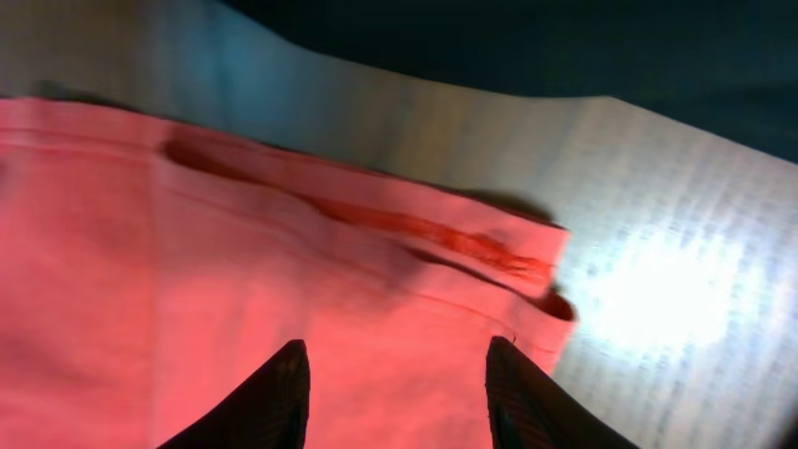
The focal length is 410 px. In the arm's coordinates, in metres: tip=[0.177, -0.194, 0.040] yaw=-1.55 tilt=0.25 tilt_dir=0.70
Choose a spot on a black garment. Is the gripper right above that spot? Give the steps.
Black garment: at (693, 57)
Spot straight below the gripper: (418, 286)
Offset right in the picture ~ 0.076 m
Offset up in the picture ~ 0.074 m
Picture right, in the arm's axes = (cos(yaw), sin(yaw)) = (cos(-1.55), sin(-1.55)) = (0.021, -1.000)
Picture up, in the arm's axes = (-sin(yaw), cos(yaw)) = (1.000, 0.021)
Move = offset right * picture right + offset up * picture up = 0.076 * (0.021, -1.000) + 0.074 * (1.000, 0.021) = (0.076, -0.074) m
Target = tip + move = (0.177, -0.194) + (0.076, -0.074) = (0.253, -0.268) m
Distance to move = sqrt(0.076**2 + (-0.074)**2) = 0.106 m
Lined up (within 0.02 m)? 0.106 >= 0.02, so no
